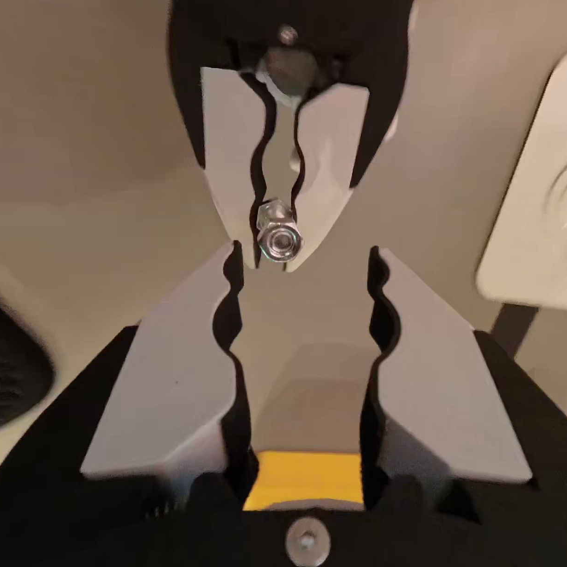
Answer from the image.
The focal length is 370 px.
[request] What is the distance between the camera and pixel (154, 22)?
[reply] 272 mm
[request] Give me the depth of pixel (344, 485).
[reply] 382 mm
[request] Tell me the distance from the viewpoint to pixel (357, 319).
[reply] 378 mm
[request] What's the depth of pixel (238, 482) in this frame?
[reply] 410 mm
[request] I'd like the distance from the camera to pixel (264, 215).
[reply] 178 mm
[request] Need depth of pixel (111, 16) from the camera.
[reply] 269 mm
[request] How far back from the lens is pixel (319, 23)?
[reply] 136 mm
